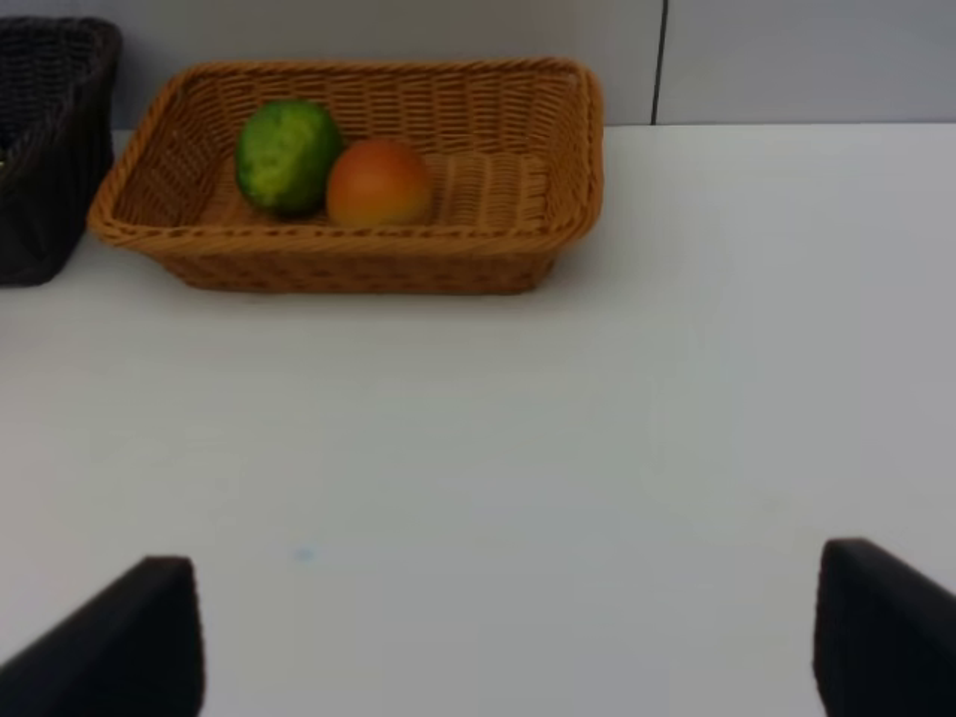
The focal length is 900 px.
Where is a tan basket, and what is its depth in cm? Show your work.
Position in the image: (553, 194)
Endpoints: (108, 176), (602, 176)
Size in pixels = 602 - 108 = 494 px
Real size ≈ 28.5 cm
Depth = focal length × real size / size in pixels = 900 × 28.5 / 494 = 51.9 cm
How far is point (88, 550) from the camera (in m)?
0.436
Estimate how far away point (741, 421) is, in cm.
44.9
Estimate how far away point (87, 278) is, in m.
0.576
